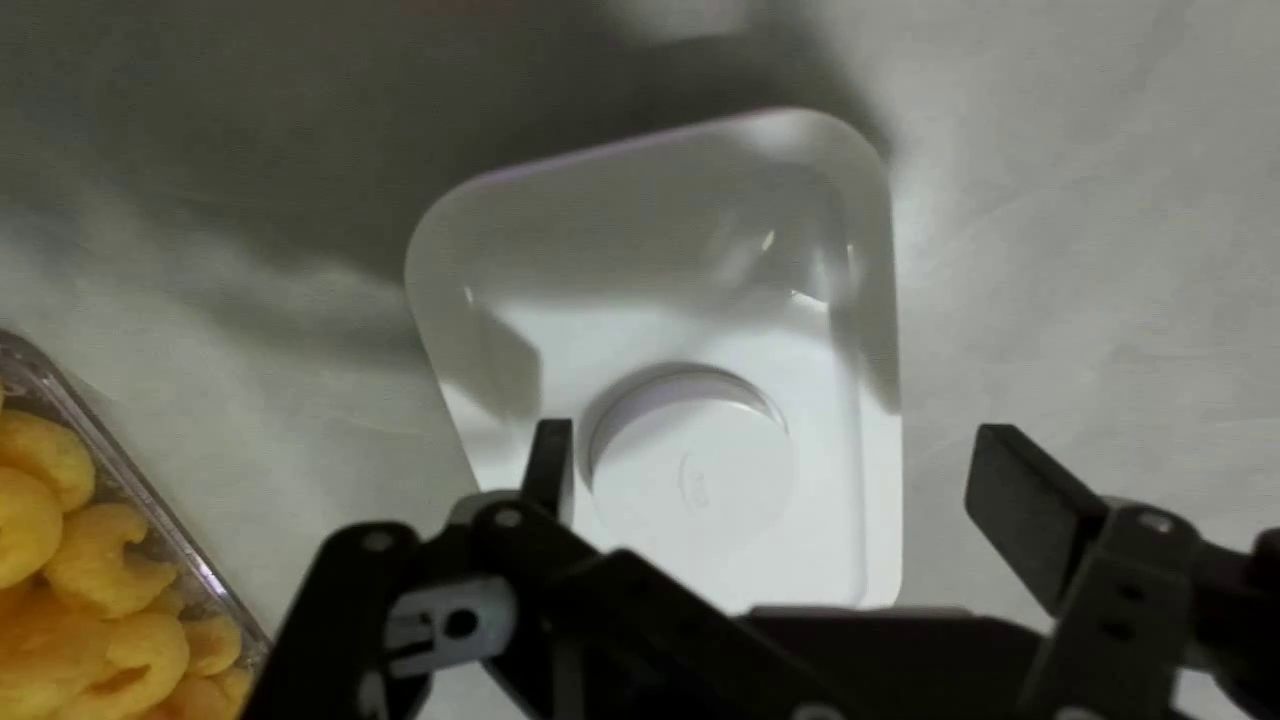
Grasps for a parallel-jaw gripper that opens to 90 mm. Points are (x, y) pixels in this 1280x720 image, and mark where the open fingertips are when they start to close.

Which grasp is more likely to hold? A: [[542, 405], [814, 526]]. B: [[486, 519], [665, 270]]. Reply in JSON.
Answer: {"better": "A", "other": "misses"}

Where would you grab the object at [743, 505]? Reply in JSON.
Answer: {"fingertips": [[549, 487], [832, 438]]}

